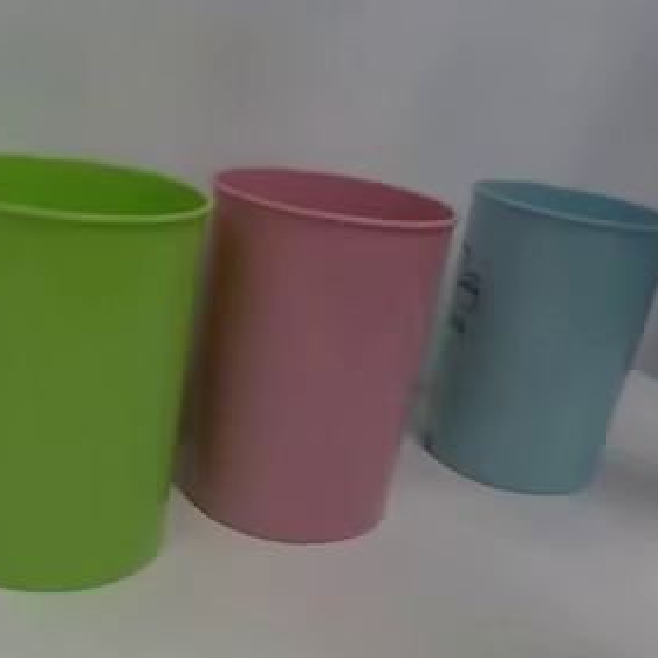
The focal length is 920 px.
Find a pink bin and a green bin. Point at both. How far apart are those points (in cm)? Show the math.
Pink bin: at (314, 329), depth ~ 53.7 cm
Green bin: at (57, 338), depth ~ 45.0 cm
Difference in the image plane ~ 13.2 cm
Depth difference = 53.7 - 45.0 = 8.7 cm
Distance = sqrt(difference in the image plane**2 + depth difference**2) = sqrt(13.2**2 + 8.7**2) = 15.8 cm
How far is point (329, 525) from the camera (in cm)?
60.3
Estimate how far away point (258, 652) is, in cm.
49.7
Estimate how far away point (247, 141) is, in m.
0.645
